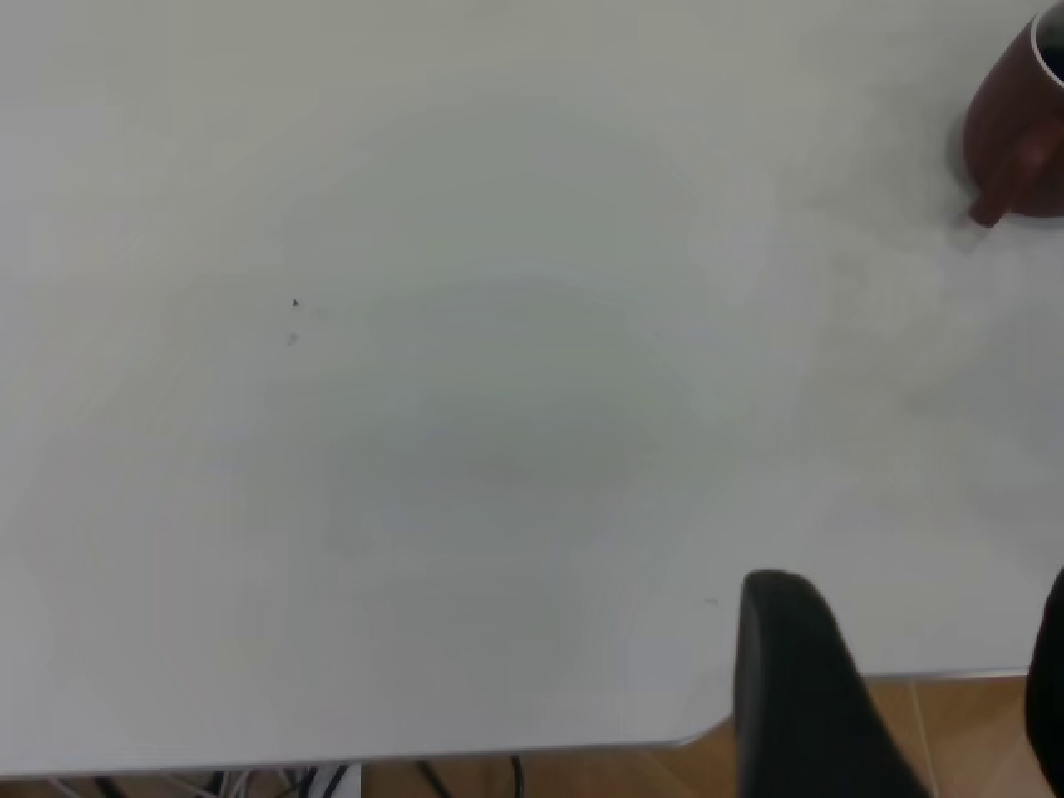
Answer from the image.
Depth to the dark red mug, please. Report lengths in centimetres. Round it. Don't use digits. Fifty-four centimetres
